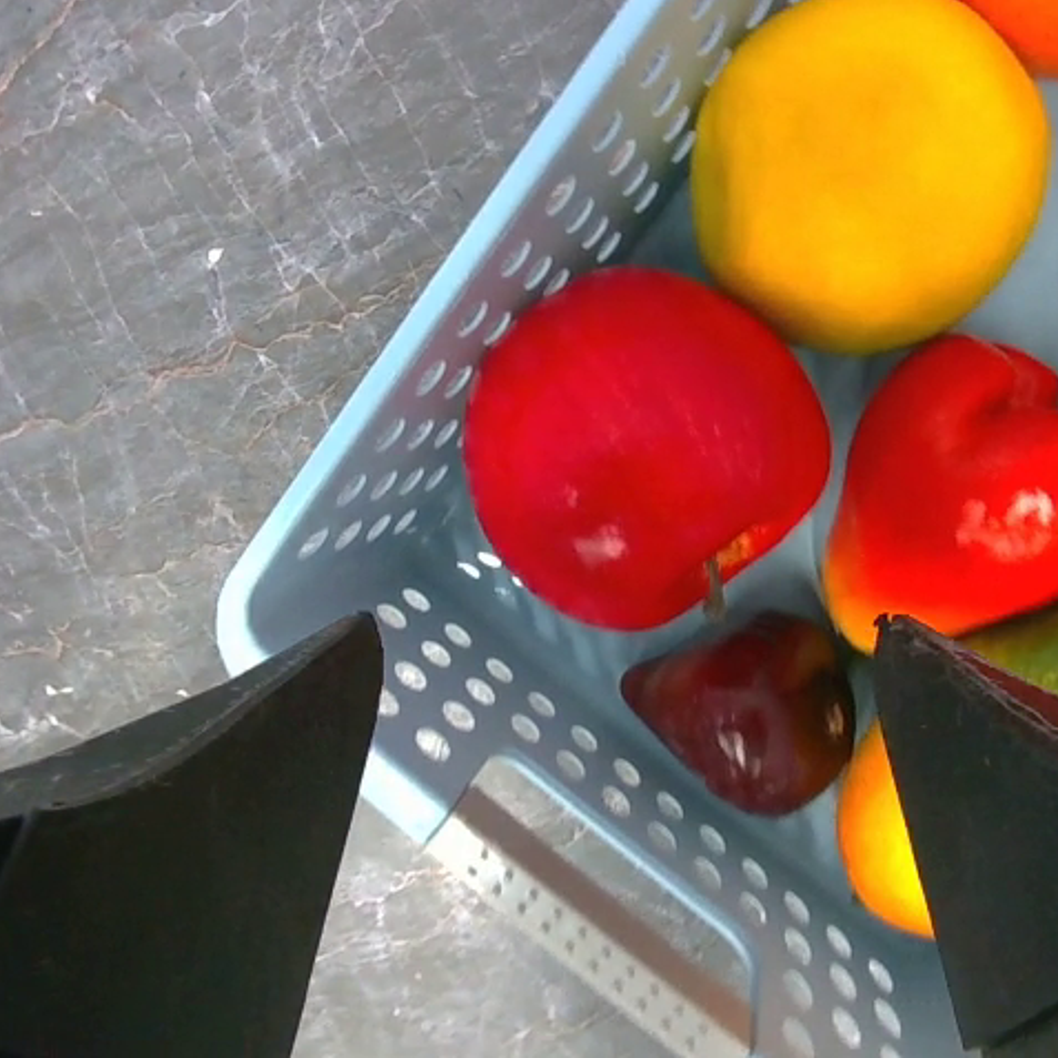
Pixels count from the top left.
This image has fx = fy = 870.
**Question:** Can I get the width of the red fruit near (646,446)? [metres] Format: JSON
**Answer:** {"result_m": 0.075}

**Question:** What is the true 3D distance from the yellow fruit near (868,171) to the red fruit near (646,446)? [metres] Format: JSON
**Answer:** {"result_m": 0.070}

